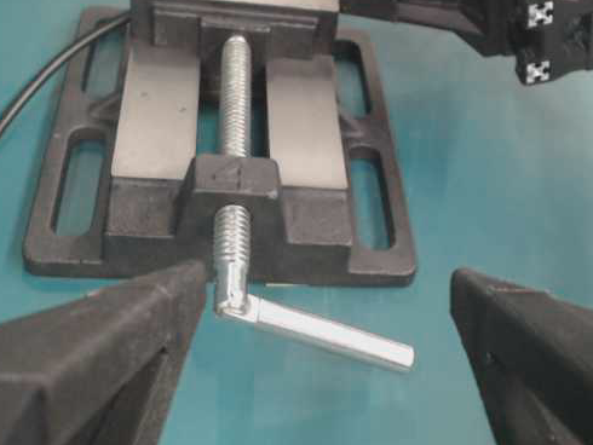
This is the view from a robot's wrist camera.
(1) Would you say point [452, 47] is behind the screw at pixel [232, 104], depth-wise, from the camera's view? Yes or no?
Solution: Yes
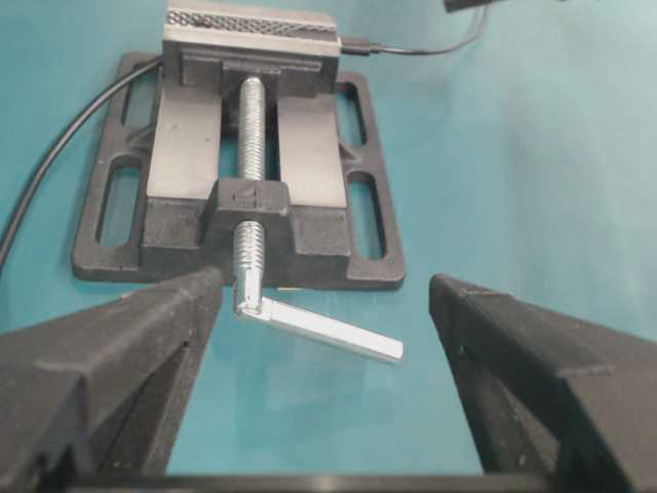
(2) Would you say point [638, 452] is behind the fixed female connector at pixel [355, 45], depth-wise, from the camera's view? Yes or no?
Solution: No
